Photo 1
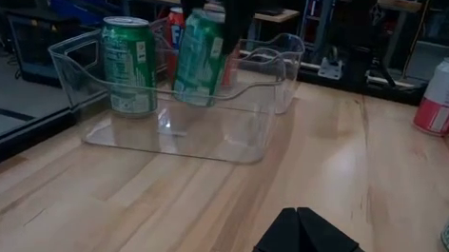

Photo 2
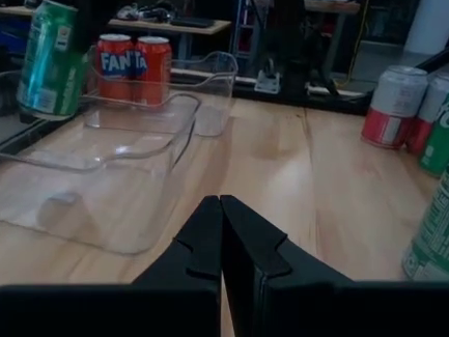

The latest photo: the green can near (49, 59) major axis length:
0.119m
